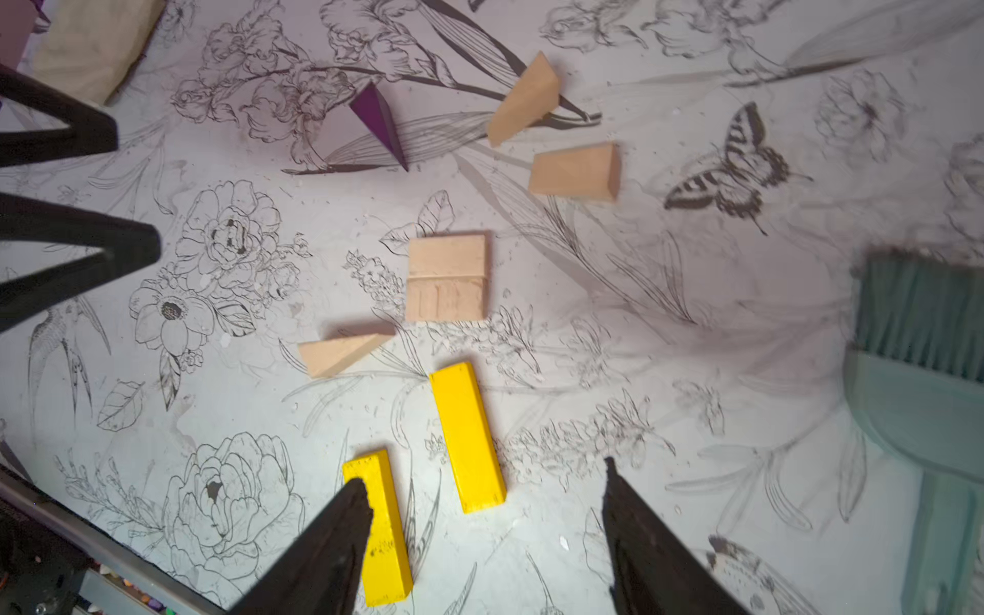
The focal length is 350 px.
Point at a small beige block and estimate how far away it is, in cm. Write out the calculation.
Position in the image: (531, 101)
Edges: (509, 93), (541, 118)
Size in the image = sqrt((541 - 509)^2 + (118 - 93)^2) = 41 px
Real size: about 3.2 cm
Depth = focal length * real size / size in the image = 350 * 3.2 / 41 = 27.3 cm
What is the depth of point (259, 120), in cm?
32.4
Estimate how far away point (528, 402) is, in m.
0.249
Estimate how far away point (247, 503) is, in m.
0.280
